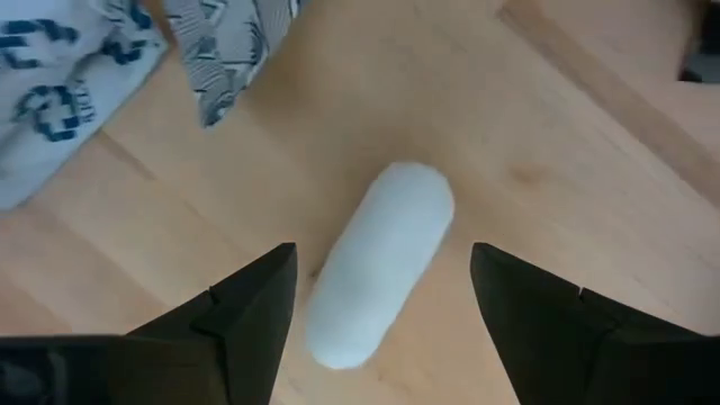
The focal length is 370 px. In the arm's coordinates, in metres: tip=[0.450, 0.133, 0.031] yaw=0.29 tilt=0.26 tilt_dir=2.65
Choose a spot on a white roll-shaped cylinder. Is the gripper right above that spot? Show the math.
White roll-shaped cylinder: at (376, 264)
Going straight down, the gripper lands at: (399, 244)
Offset right in the picture ≈ -0.009 m
Offset up in the picture ≈ -0.008 m
Picture right, in the arm's axes = (cos(yaw), sin(yaw)) = (cos(0.29), sin(0.29)) = (0.958, 0.286)
Picture up, in the arm's axes = (-sin(yaw), cos(yaw)) = (-0.286, 0.958)
Move = offset right × picture right + offset up × picture up = -0.009 × (0.958, 0.286) + (-0.008) × (-0.286, 0.958) = (-0.006, -0.010) m
New position = tip + move = (0.450, 0.133) + (-0.006, -0.010) = (0.444, 0.123) m
Distance to move = √((-0.006)² + (-0.010)²) = 0.012 m
Lined up (within 0.02 m)? 0.012 < 0.02, so yes
